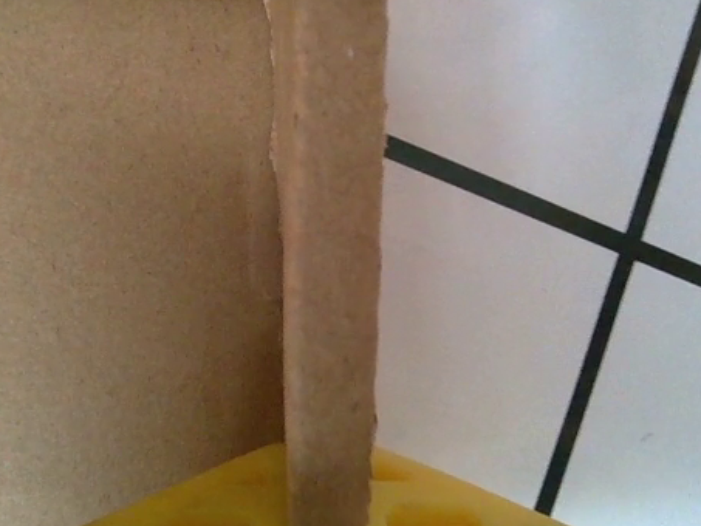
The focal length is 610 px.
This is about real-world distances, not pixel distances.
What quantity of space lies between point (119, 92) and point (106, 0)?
1.5cm

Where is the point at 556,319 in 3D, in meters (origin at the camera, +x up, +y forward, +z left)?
(-0.010, 0.116, -0.038)

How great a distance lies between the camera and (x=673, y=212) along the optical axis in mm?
122

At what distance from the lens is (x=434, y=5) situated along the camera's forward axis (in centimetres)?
10.8

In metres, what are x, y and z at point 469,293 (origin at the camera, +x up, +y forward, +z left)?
(-0.005, 0.111, -0.021)

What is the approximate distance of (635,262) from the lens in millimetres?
120

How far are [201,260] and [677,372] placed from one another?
93 millimetres

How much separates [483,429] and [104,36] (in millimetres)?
95

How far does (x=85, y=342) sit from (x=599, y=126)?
0.101 meters

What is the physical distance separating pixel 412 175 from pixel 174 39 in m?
0.047

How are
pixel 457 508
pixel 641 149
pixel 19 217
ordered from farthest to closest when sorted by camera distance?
pixel 641 149 → pixel 19 217 → pixel 457 508

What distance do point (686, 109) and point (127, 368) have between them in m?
0.115

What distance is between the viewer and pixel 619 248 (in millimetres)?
119

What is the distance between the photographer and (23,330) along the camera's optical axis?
0.098 meters

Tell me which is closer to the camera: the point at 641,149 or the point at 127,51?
the point at 127,51

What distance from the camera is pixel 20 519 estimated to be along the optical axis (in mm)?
100

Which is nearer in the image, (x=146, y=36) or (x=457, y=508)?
(x=457, y=508)

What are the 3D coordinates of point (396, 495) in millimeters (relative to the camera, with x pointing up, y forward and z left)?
(-28, 74, -5)

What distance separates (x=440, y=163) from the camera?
10.9 cm

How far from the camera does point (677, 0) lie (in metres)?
0.121

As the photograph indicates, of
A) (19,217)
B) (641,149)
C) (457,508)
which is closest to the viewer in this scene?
(457,508)

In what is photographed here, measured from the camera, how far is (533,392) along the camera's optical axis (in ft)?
0.377
